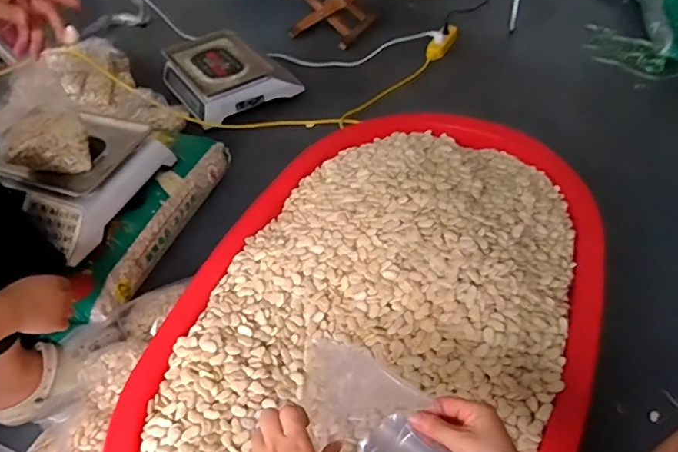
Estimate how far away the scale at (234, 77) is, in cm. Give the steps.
Edge pixels: (164, 51), (305, 88)
Real span: about 45.0 cm
Span in the image = sqrt((305 - 164)^2 + (88 - 51)^2) = 146 px
Focal length: about 500 px
Distance = focal length * real span / span in the image = 500 * 45.0 / 146 = 154.1 cm
